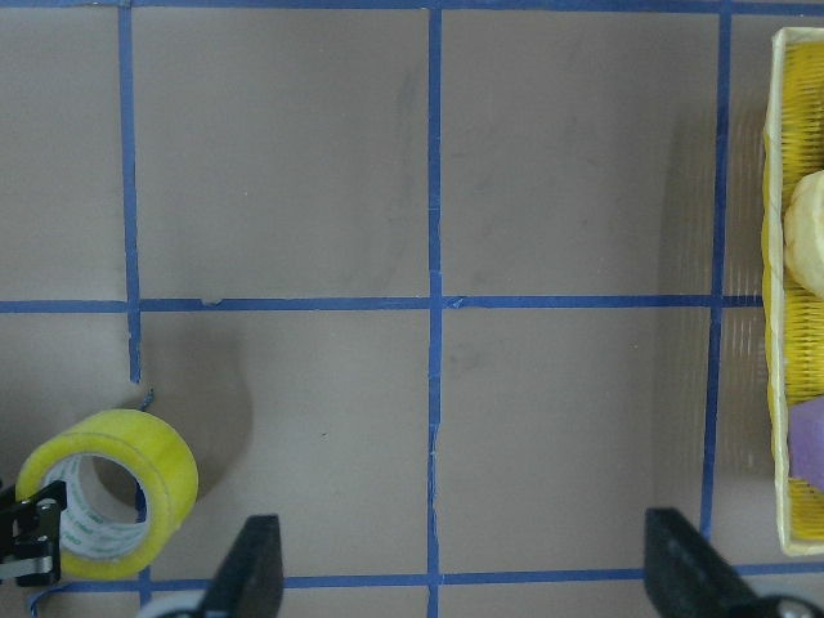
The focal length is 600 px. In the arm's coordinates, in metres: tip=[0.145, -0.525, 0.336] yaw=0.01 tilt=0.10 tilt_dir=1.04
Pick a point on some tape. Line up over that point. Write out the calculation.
Tape: pixel (101, 547)
Going straight down, the gripper lands at: (413, 372)
Offset right in the picture ≈ -0.239 m
Offset up in the picture ≈ -0.122 m
Picture right, in the arm's axes = (cos(yaw), sin(yaw)) = (cos(0.01), sin(0.01)) = (1.000, 0.010)
Picture up, in the arm's axes = (-sin(yaw), cos(yaw)) = (-0.010, 1.000)
Move = offset right × picture right + offset up × picture up = -0.239 × (1.000, 0.010) + (-0.122) × (-0.010, 1.000) = (-0.238, -0.124) m
Target = tip + move = (0.145, -0.525) + (-0.238, -0.124) = (-0.093, -0.649) m
Distance to move = √((-0.238)² + (-0.124)²) = 0.268 m
Already lined up (within 0.02 m)? 0.268 ≥ 0.02, so no
